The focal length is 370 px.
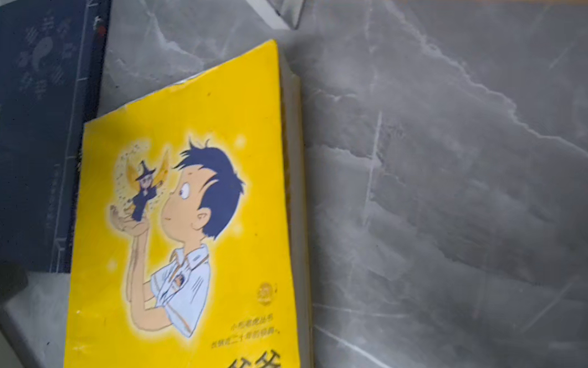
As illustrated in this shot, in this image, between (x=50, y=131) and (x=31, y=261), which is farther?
(x=50, y=131)

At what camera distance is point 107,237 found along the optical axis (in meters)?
0.22

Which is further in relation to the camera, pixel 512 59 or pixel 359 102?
pixel 359 102

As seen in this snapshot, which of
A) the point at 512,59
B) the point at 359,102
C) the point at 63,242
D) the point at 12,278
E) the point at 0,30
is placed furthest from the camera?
the point at 0,30

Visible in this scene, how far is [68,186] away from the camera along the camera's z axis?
0.834 feet

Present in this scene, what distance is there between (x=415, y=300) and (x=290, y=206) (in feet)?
0.21

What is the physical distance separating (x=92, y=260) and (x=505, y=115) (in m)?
0.22

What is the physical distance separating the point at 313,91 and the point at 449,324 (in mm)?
121

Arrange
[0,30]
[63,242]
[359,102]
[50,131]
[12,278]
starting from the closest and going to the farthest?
[359,102]
[12,278]
[63,242]
[50,131]
[0,30]

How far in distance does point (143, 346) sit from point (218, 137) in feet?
0.34

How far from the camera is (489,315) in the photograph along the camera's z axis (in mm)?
133

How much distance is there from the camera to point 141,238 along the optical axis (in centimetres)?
20.7

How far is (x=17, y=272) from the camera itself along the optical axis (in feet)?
0.73

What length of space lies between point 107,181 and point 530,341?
0.23 m

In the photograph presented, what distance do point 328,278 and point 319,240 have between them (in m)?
0.02

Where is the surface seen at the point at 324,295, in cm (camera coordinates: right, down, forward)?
(1.5, 4.8, 16.7)

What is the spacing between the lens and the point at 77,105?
268 mm

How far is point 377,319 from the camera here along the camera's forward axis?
6.01 inches

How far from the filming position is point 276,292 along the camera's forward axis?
15.6 centimetres

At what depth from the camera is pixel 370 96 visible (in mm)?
179

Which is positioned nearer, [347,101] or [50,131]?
[347,101]

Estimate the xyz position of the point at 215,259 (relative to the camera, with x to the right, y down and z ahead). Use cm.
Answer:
(-3.5, 3.4, 17.9)

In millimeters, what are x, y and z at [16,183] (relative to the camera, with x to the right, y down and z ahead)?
(-183, 2, 275)
